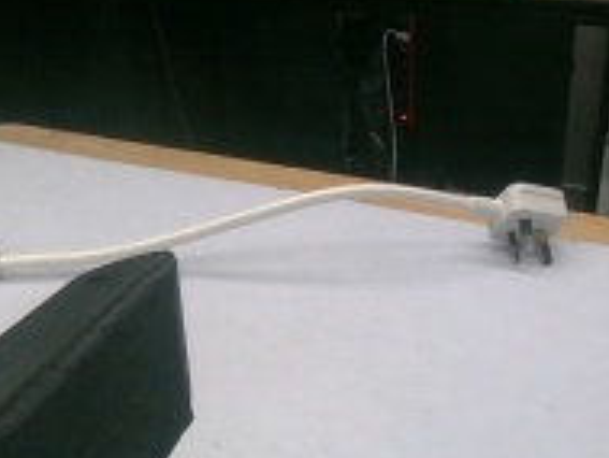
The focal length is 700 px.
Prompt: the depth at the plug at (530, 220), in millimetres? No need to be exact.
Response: 351

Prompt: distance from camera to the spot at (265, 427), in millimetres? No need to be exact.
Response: 246

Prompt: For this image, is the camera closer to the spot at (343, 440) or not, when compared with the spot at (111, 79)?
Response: yes

